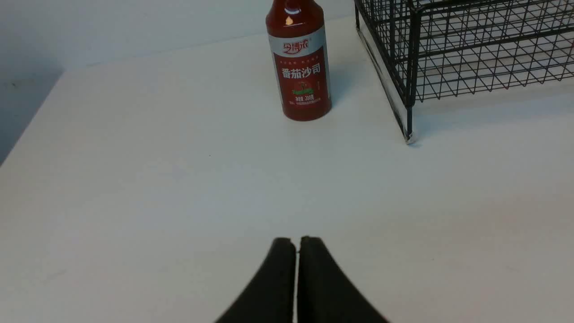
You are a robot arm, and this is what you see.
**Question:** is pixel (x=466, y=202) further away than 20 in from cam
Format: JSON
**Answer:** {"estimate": false}

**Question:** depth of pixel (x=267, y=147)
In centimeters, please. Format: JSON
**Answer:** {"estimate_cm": 38.0}

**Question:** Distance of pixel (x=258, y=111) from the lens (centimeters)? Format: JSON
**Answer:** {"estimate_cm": 42.6}

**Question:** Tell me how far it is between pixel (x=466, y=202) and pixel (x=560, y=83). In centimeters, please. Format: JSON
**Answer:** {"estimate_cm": 18.4}

